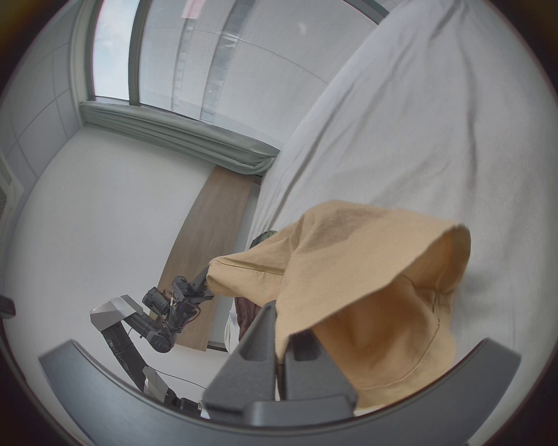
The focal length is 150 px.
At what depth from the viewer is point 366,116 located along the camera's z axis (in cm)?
29.8

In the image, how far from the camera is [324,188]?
390 millimetres

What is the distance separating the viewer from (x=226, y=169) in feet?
4.361

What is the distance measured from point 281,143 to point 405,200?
1297 millimetres

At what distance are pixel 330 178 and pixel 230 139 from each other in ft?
3.570

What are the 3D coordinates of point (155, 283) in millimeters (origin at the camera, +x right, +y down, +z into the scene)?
(-788, 382, 754)

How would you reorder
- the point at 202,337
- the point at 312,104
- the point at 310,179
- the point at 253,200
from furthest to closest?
1. the point at 253,200
2. the point at 312,104
3. the point at 202,337
4. the point at 310,179

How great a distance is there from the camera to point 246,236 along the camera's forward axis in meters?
1.178

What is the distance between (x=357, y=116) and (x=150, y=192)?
1422mm

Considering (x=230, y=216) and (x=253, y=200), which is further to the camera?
(x=253, y=200)

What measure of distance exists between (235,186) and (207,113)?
0.718 meters

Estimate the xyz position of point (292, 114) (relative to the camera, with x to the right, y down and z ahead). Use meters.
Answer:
(0.110, -0.861, 1.031)

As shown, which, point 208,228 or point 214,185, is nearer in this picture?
point 208,228

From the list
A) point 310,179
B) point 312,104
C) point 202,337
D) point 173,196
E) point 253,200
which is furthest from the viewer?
point 253,200

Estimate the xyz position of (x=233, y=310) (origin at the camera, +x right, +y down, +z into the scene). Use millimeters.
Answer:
(-187, 357, 555)

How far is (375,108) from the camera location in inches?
10.62

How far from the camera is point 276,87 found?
873mm

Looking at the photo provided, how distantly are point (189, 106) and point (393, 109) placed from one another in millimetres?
1526

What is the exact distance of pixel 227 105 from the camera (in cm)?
101.1

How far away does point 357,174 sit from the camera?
283 millimetres

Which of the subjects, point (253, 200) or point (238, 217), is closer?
point (238, 217)

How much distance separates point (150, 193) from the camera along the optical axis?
98.1 centimetres

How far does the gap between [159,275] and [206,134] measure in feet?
3.686
